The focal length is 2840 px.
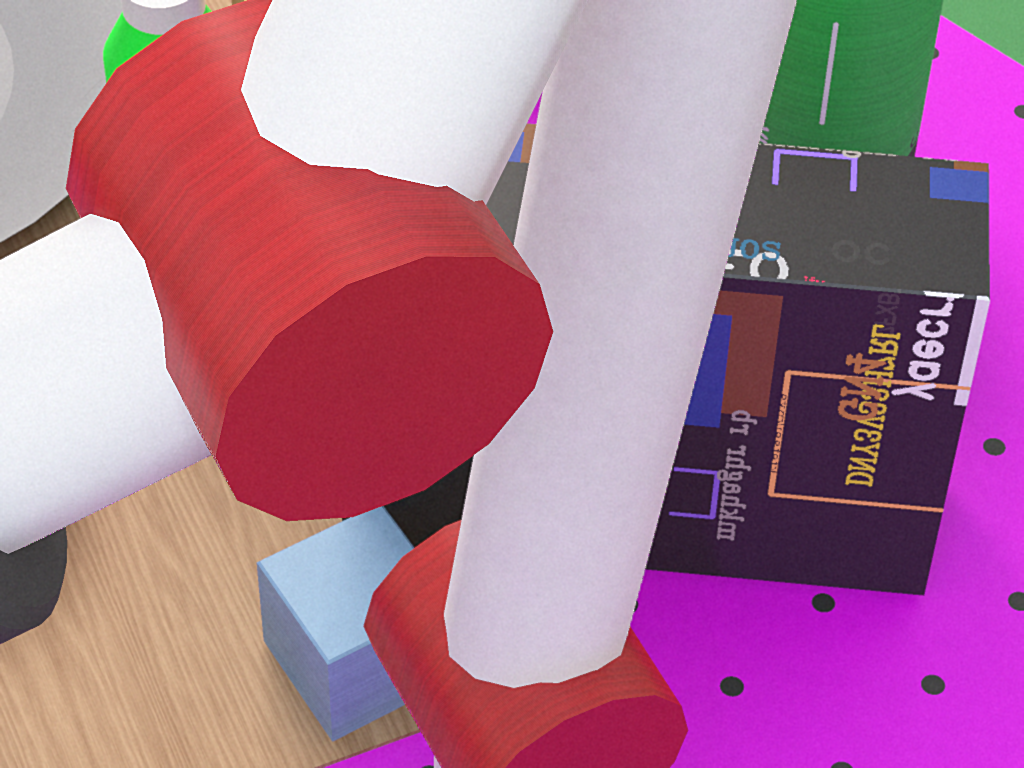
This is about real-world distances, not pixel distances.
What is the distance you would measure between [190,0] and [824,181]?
249 millimetres

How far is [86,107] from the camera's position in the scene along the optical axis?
111.2 cm

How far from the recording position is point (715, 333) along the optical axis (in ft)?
2.924

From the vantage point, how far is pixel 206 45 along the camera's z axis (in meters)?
0.475

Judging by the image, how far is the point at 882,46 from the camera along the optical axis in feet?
3.304

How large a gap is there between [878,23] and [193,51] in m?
0.558

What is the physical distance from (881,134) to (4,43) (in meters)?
0.361

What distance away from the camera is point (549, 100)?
587 mm

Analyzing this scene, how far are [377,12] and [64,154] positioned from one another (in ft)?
2.168

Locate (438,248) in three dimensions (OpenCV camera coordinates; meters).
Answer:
(-0.012, -0.021, 0.449)

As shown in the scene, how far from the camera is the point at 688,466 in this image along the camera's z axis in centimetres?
94.4

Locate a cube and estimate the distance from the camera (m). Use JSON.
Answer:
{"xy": [330, 618], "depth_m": 0.919}

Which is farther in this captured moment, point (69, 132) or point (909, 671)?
point (69, 132)

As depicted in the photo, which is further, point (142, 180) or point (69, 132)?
point (69, 132)

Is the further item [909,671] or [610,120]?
[909,671]

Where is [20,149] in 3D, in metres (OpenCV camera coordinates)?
(-0.191, -0.091, 1.104)

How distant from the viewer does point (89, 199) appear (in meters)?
0.485

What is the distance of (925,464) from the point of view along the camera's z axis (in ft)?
3.053
